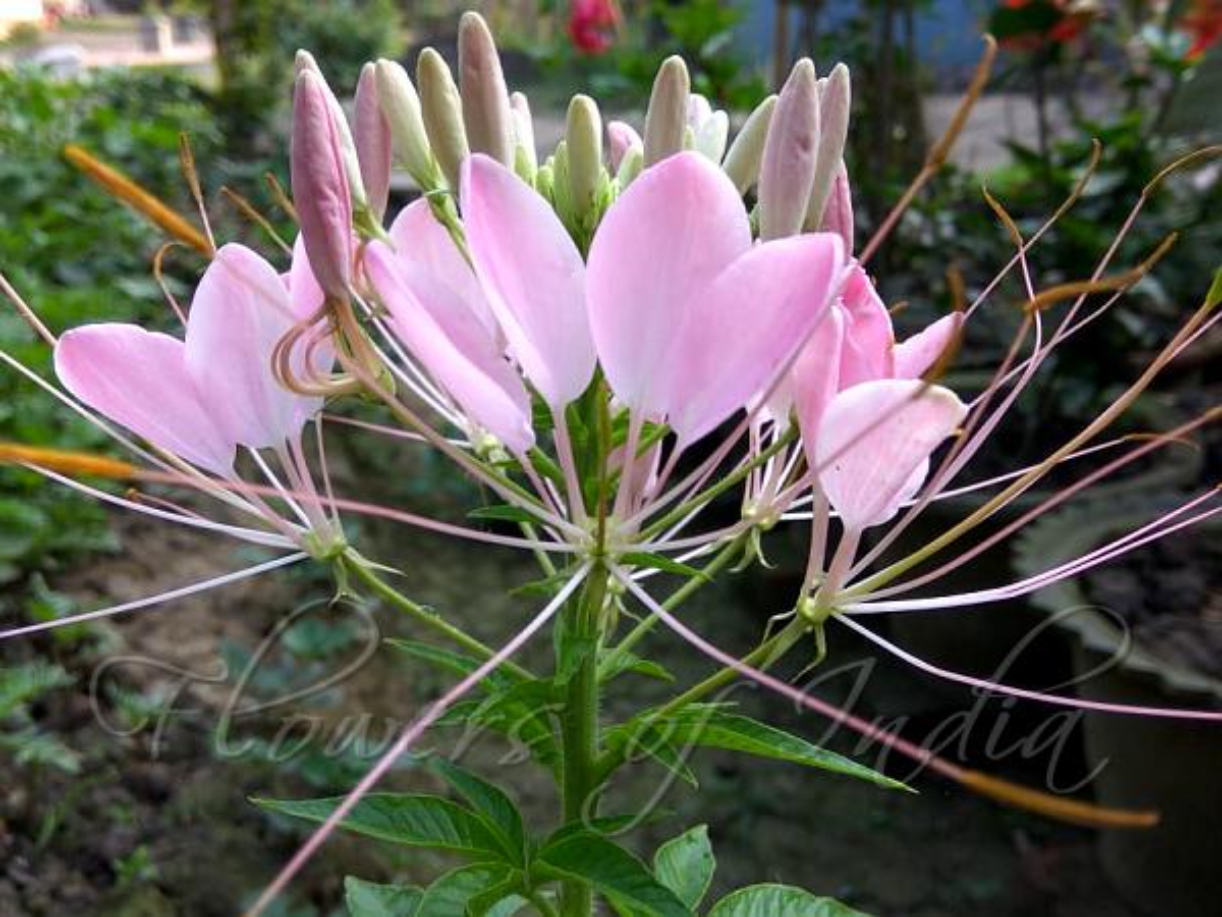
The camera sees the spot at pixel (565, 263) at a depth of 186 mm.
Measured in 3D, the distance from the pink petal near (658, 267) to the flower bud near (320, 186) is 35 mm.
The camera's distance to the flower bud near (320, 186) comes out to 191 mm.
Between the green stem near (715, 683) and the pink petal near (658, 267), the nearer to the camera turns out to be the pink petal.
Seen from the camera, the green leaf near (760, 742) lies at a depth of 207 mm.
